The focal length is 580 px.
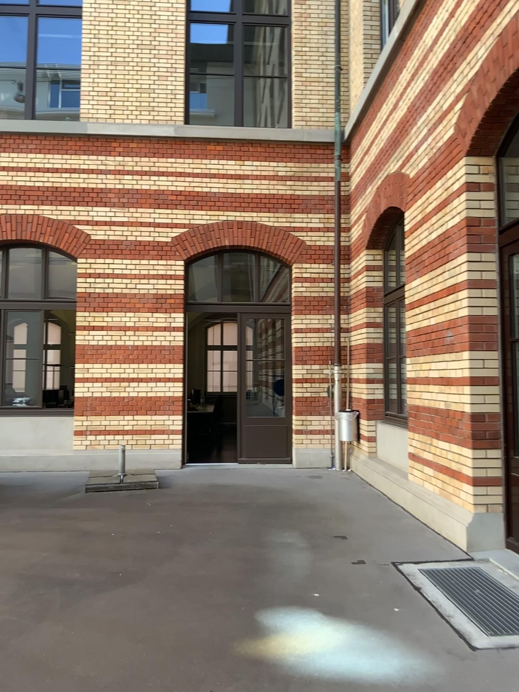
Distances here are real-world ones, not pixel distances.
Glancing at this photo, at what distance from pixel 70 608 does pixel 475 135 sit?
14.7 feet

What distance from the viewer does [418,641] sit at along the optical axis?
9.74 ft

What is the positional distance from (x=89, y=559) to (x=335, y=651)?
85.6 inches

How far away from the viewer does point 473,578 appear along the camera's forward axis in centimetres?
386

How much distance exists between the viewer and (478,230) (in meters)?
4.66

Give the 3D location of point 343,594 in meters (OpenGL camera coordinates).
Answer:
(0.52, -1.57, -3.60)

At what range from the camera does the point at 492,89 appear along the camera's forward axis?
421 centimetres

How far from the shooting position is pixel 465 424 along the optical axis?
15.7ft

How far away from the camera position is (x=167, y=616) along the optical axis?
10.9ft

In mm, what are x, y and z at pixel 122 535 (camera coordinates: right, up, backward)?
(-1180, -1624, -4898)

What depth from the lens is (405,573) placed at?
395 cm

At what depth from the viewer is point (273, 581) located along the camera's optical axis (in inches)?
152

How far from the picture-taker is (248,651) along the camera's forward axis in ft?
9.49

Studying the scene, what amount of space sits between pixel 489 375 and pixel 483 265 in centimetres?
88

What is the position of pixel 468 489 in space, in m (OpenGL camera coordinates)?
(1.71, -1.20, -4.75)
